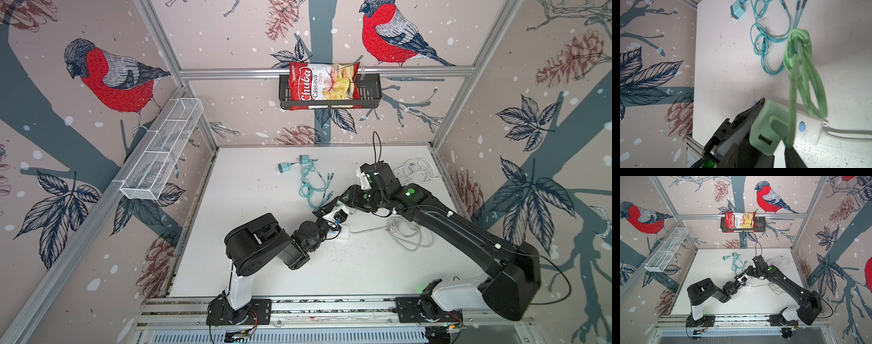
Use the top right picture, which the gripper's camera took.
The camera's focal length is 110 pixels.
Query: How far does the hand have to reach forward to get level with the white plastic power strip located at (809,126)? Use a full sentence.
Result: Moving straight along its axis, the tool tip reaches the level of the white plastic power strip located at (809,126) after 4.1 inches.
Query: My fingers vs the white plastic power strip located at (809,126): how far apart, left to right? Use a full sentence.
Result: The TCP must translate sideways to align with the white plastic power strip located at (809,126), by 4.1 inches right.
